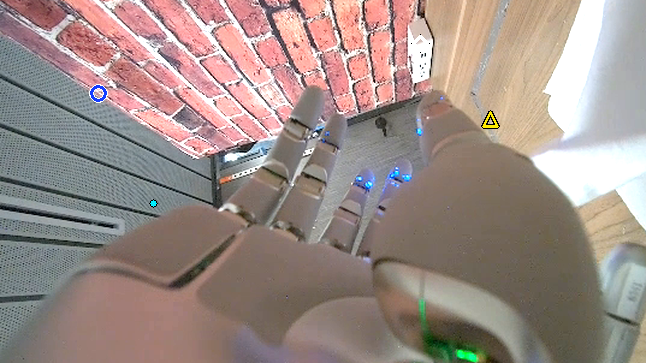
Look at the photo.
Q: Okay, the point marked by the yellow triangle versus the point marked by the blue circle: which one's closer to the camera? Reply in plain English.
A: Between the point marked by the blue circle and the point marked by the yellow triangle, the nearer to the camera turns out to be the point marked by the yellow triangle.
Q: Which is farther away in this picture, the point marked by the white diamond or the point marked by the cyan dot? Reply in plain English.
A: Seen from the camera, of the point marked by the white diamond and the point marked by the cyan dot the further one is the point marked by the cyan dot.
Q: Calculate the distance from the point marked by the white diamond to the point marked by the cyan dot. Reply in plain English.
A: The distance separating the point marked by the white diamond and the point marked by the cyan dot is roughly 173.6 cm.
